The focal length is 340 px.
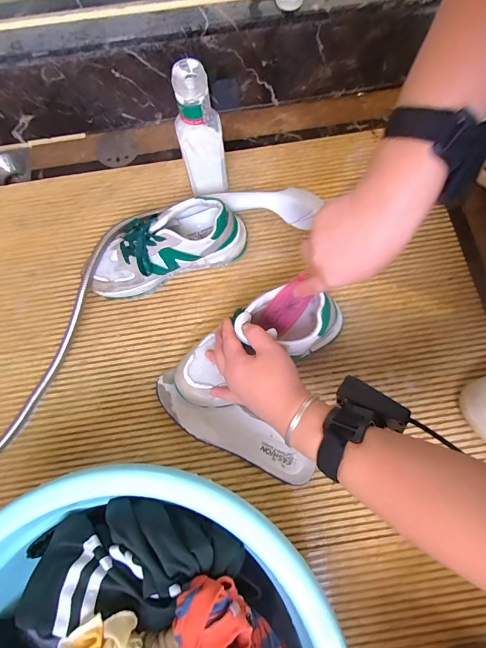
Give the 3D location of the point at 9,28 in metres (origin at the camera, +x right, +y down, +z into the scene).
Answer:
(-0.331, -0.418, 0.488)

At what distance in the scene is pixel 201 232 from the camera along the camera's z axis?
0.520 metres

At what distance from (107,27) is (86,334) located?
44.2cm

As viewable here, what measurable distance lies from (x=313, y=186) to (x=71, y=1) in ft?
1.433

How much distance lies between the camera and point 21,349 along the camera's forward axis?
0.507 metres

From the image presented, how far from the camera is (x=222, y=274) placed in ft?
1.757

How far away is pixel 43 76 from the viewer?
20.37 inches

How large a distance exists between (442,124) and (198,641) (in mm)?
428

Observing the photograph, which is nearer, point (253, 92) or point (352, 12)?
point (352, 12)

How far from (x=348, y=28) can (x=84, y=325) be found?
60.8cm

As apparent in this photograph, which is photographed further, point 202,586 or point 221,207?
point 221,207

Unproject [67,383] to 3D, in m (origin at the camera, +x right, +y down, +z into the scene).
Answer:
(-0.250, 0.085, 0.491)

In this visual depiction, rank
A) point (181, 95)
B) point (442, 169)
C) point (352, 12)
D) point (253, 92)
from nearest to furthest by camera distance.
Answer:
1. point (442, 169)
2. point (181, 95)
3. point (352, 12)
4. point (253, 92)

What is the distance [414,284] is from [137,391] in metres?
0.440

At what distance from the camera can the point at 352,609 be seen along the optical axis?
0.411m

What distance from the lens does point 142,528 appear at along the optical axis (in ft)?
0.981

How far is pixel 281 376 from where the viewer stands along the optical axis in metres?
0.350

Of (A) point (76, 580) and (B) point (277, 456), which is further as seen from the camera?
(B) point (277, 456)

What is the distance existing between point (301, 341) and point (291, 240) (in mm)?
200

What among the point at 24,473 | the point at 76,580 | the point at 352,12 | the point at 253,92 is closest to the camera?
the point at 76,580

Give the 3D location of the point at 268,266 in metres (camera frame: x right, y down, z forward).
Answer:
(0.040, -0.089, 0.536)

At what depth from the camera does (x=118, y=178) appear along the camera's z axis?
1.929ft

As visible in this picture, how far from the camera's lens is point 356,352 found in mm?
496
